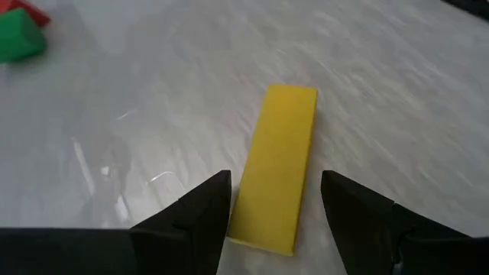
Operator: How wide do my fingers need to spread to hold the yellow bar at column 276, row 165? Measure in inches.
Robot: 1.0in.
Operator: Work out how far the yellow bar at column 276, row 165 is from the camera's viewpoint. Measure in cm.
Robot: 10.2cm.
